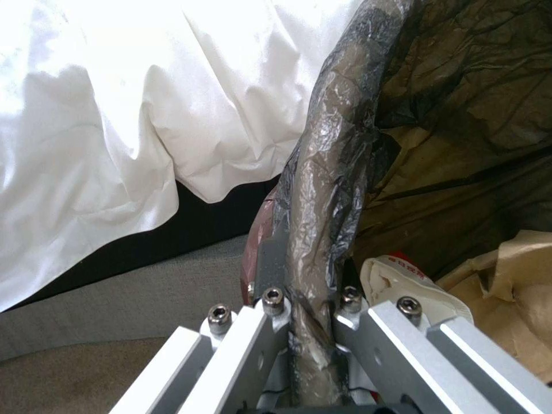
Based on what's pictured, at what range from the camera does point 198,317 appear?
50.5cm

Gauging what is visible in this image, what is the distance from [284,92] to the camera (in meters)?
0.257

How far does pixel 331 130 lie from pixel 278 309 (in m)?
0.055

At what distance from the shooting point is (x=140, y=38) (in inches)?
7.69

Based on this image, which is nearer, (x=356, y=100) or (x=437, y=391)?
(x=437, y=391)

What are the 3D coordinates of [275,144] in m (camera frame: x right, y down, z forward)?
(-0.001, -0.048, 0.280)

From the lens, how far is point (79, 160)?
21.7 cm

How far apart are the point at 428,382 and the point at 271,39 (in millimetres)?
220

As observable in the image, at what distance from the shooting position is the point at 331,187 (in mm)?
108

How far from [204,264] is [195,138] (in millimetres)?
286

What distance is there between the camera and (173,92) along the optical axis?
217 mm

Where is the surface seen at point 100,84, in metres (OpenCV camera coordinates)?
(-0.122, -0.065, 0.196)

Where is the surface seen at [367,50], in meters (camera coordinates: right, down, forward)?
(0.037, -0.048, 0.114)

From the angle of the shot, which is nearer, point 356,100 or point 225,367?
point 225,367

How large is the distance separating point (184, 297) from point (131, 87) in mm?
369

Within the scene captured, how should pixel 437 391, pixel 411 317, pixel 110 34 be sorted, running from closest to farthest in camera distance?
pixel 437 391
pixel 411 317
pixel 110 34

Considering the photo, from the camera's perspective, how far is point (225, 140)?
0.826 feet

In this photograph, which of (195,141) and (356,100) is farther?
(195,141)

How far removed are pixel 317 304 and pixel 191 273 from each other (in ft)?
1.430

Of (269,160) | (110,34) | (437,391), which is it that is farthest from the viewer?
(269,160)

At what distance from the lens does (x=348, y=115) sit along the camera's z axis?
4.36 inches

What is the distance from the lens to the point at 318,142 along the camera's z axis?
110 millimetres

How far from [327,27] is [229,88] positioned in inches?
3.86
